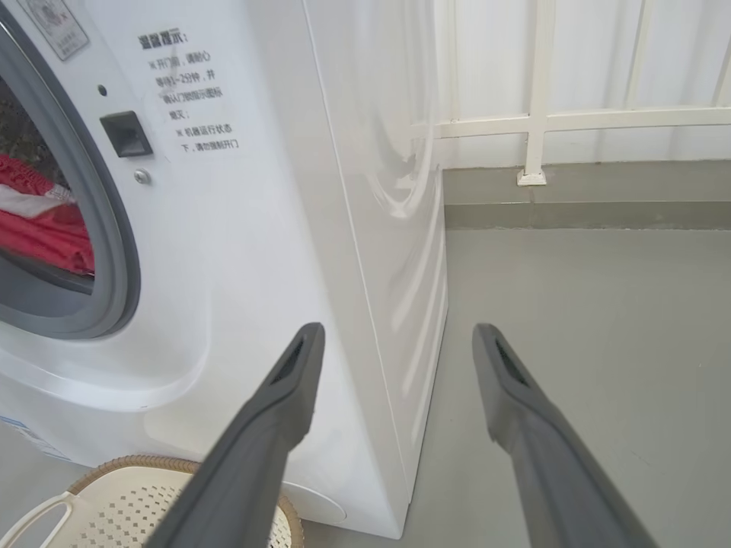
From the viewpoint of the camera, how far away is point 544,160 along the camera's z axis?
3.812ft

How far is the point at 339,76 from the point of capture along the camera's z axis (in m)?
0.215

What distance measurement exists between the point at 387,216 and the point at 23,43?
23.3cm

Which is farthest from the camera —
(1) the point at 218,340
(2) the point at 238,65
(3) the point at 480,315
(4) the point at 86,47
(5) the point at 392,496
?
(3) the point at 480,315

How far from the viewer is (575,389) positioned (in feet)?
1.850

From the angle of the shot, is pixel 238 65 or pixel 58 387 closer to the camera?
pixel 238 65

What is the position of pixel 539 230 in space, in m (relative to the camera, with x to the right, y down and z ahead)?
(0.463, -0.115, 0.985)

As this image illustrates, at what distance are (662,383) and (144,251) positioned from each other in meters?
0.702

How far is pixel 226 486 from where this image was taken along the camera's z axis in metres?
0.060

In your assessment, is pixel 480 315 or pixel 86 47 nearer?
pixel 86 47

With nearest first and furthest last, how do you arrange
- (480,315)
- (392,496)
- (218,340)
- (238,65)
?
(238,65) < (218,340) < (392,496) < (480,315)

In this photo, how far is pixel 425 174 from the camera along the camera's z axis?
0.476 metres

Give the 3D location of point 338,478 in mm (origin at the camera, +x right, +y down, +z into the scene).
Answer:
(-27, 195, 342)

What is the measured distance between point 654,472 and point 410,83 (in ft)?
1.829

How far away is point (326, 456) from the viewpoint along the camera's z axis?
1.050ft

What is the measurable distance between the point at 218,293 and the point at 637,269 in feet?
2.897

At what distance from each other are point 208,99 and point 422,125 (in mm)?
331

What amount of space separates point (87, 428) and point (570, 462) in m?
0.557

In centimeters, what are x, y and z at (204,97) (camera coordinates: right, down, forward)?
(-6.6, -7.3, 16.2)

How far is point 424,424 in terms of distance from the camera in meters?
0.537

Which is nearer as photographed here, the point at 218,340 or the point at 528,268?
the point at 218,340

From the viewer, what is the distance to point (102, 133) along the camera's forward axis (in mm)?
213

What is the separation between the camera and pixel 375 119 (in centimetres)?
27.6
